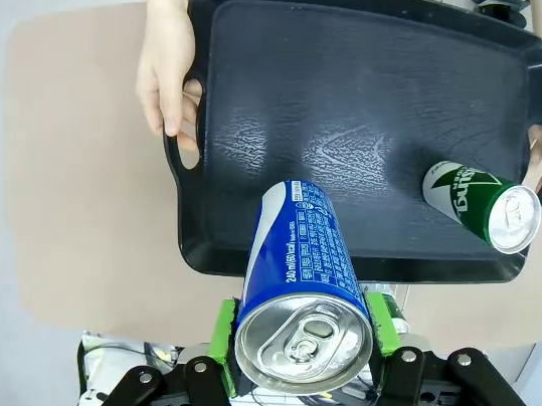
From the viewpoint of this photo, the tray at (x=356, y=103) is 13 in away.
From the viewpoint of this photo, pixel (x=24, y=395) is 73 in away.
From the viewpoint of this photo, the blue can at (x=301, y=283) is 5 in away.
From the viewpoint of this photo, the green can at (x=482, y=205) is 9 in away.
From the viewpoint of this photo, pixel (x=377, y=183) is 14 in away.
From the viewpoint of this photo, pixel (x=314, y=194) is 8 in away.
